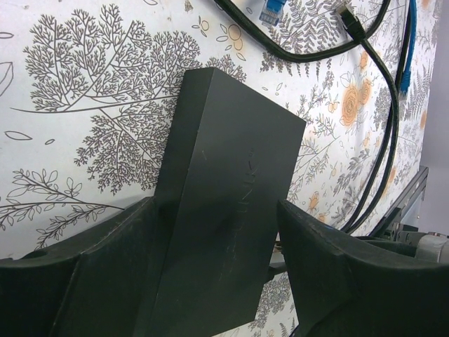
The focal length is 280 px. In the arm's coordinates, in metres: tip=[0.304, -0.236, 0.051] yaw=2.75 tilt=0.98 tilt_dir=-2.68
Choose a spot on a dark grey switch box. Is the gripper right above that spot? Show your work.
Dark grey switch box: pixel (233, 147)
Where the gripper would land: (209, 202)
Gap right in the image ≈ 0.017 m
Gap up in the image ≈ 0.030 m
Image right, in the arm's axes = (cos(yaw), sin(yaw)) = (cos(2.75), sin(2.75)) = (-0.924, 0.382)
Image up, in the arm's axes = (-sin(yaw), cos(yaw)) = (-0.382, -0.924)
Move = gap right × image right + gap up × image up = 0.017 × (-0.924, 0.382) + 0.030 × (-0.382, -0.924) = (-0.027, -0.021) m
New position = tip + move = (0.304, -0.236) + (-0.027, -0.021) = (0.277, -0.257) m
Length of the move = √((-0.027)² + (-0.021)²) = 0.034 m
Lined up (within 0.02 m)? 0.034 ≥ 0.02, so no
